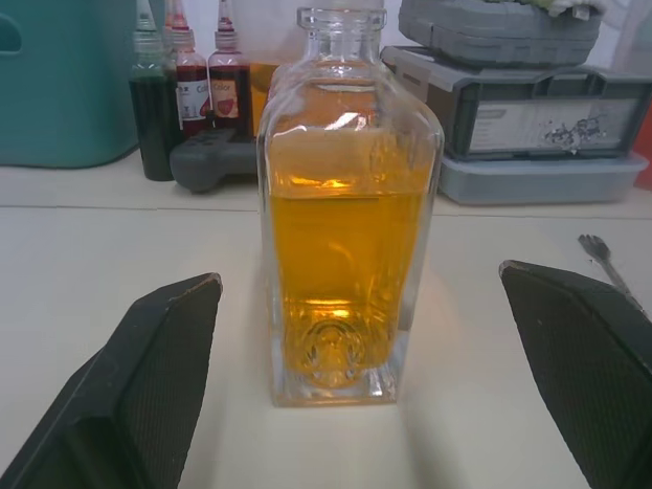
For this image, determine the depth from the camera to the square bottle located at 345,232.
Around 12.8 centimetres.
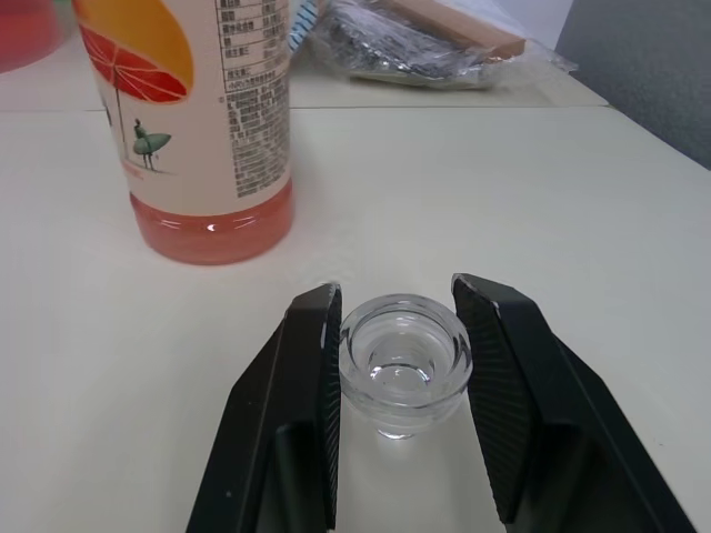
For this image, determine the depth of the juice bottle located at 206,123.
Around 13.0 centimetres.
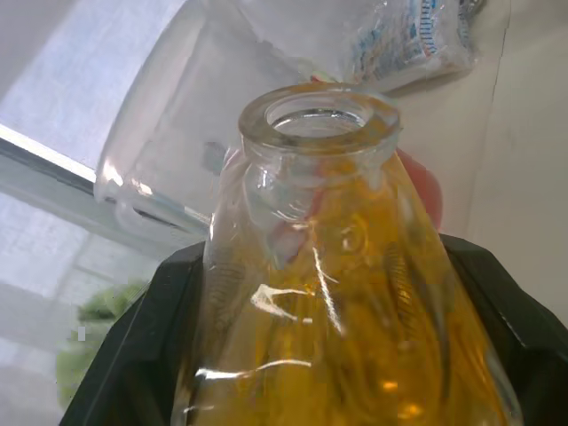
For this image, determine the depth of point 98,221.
Around 59.6 centimetres.
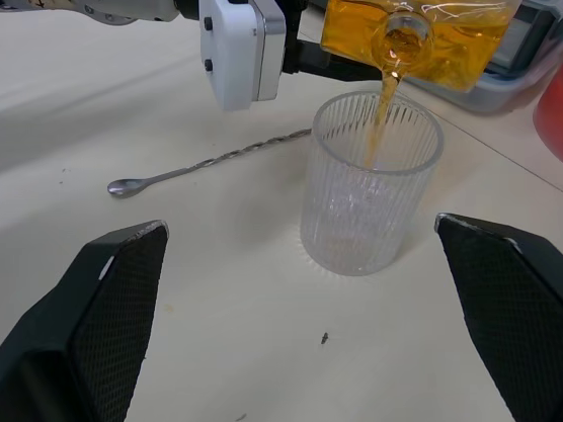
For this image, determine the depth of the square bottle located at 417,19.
Around 17.3 centimetres.
